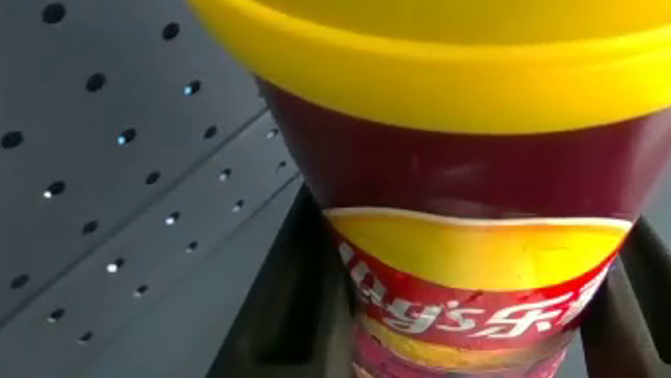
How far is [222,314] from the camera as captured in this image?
0.255 meters

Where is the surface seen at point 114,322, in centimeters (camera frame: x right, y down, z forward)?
(-8.1, 5.0, 24.7)

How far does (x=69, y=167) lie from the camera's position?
19.6 cm

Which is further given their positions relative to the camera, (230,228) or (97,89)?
(230,228)

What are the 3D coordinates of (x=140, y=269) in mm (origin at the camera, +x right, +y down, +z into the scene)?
(-70, 29, 241)

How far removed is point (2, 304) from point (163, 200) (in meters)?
0.057

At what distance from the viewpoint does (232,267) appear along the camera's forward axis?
264mm

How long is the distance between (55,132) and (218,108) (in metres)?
0.055

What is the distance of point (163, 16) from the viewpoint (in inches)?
7.42

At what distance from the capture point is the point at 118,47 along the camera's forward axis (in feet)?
0.606

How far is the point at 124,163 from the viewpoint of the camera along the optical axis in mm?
210

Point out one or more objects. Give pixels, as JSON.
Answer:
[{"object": "held chip can", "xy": [493, 30]}]

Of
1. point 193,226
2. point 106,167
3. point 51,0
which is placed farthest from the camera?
point 193,226

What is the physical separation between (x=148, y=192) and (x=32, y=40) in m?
0.070

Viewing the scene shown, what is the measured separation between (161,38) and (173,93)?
20 millimetres

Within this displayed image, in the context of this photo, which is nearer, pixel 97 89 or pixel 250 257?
pixel 97 89

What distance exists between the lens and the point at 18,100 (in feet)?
0.569

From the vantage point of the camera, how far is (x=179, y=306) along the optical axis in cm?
25.8
